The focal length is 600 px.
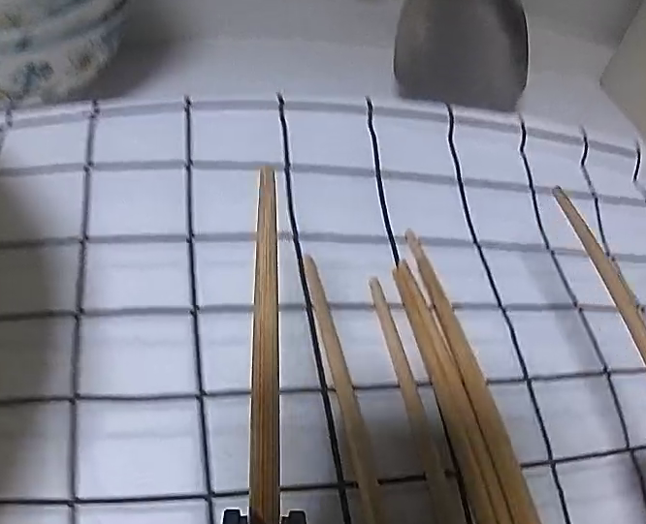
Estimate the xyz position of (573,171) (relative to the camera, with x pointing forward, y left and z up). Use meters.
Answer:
(0.342, -0.153, 0.060)

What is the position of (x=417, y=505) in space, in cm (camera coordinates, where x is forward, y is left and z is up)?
(20.2, -3.6, -8.7)

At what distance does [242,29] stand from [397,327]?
0.25m

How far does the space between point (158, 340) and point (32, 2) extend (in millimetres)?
166

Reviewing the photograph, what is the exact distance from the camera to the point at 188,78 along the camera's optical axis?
35.0 centimetres

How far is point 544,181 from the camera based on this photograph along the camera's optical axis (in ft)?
1.09

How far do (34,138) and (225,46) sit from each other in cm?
16.4

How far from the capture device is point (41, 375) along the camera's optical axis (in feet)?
0.66

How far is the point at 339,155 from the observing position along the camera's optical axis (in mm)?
300

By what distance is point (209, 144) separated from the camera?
0.28m

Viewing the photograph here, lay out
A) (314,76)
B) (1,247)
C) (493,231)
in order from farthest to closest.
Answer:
(314,76)
(493,231)
(1,247)

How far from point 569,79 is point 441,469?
15.73 inches

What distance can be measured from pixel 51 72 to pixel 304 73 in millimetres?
167

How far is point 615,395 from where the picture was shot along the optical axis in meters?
0.26

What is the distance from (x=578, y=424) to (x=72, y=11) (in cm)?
29.9

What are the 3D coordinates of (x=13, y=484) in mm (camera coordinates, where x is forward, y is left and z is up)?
(173, 106, -73)

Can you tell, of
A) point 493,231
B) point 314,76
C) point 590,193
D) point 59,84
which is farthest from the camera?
point 314,76

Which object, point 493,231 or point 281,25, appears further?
point 281,25

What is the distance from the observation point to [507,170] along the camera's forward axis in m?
0.33

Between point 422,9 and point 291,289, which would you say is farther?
point 422,9

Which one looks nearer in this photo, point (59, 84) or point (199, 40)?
point (59, 84)

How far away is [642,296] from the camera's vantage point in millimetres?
305

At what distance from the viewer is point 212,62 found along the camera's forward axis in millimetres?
367
